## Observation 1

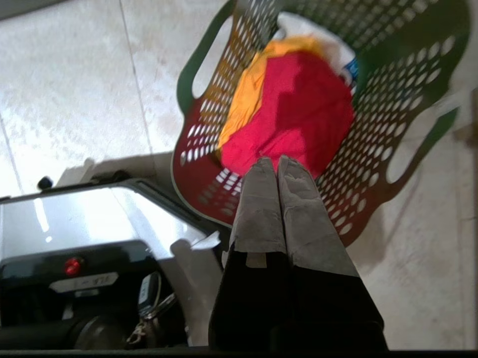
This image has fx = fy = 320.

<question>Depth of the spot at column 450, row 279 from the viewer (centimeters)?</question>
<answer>74.9 cm.</answer>
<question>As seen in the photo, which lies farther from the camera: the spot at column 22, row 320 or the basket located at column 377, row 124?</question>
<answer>The spot at column 22, row 320.</answer>
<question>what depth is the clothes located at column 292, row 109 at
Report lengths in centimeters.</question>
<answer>58.5 cm.</answer>
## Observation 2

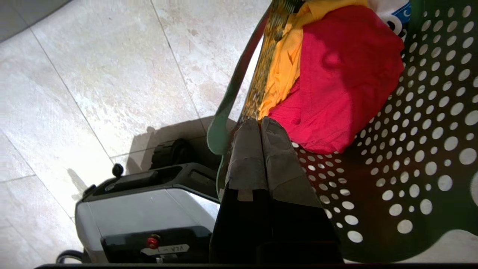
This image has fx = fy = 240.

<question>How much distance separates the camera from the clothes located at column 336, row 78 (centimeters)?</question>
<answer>40.2 cm.</answer>
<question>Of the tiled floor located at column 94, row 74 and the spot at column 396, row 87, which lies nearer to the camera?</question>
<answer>The spot at column 396, row 87.</answer>
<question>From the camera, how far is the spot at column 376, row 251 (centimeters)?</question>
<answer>31.9 cm.</answer>
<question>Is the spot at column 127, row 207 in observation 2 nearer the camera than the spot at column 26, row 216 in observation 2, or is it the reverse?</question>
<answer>The spot at column 127, row 207 in observation 2.</answer>
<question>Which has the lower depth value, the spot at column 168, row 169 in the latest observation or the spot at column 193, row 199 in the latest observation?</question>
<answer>The spot at column 193, row 199 in the latest observation.</answer>
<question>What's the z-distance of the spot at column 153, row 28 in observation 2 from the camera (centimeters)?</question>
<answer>55.9 cm.</answer>
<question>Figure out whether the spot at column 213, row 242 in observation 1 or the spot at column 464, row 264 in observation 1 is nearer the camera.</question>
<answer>The spot at column 213, row 242 in observation 1.</answer>
